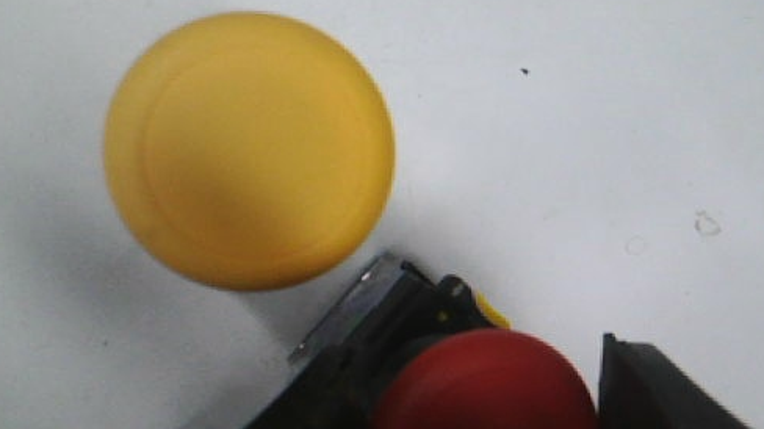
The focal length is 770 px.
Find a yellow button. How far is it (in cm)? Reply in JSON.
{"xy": [249, 136], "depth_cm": 10.3}
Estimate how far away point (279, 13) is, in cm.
17.5
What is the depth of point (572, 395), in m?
0.119
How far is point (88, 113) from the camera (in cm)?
16.4
